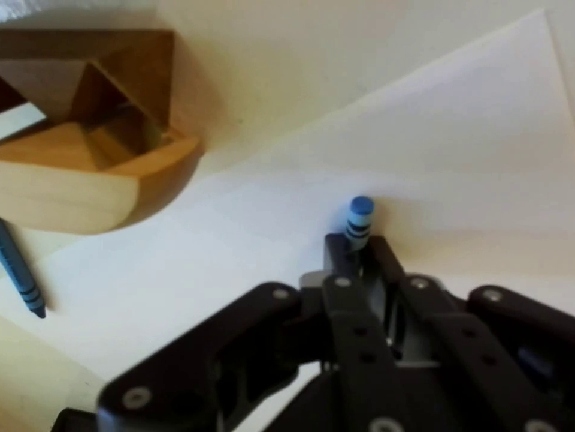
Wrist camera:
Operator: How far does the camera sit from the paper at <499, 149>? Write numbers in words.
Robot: Fourteen centimetres
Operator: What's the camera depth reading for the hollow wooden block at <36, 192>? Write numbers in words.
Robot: Eleven centimetres
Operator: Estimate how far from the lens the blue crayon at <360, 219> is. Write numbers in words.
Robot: Fifteen centimetres
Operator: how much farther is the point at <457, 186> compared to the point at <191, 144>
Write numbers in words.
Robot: Three centimetres
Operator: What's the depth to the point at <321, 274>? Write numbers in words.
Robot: Fifteen centimetres
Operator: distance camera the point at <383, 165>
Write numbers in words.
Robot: Fifteen centimetres
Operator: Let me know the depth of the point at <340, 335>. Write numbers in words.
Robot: Ten centimetres
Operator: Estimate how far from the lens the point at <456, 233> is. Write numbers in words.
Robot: Sixteen centimetres
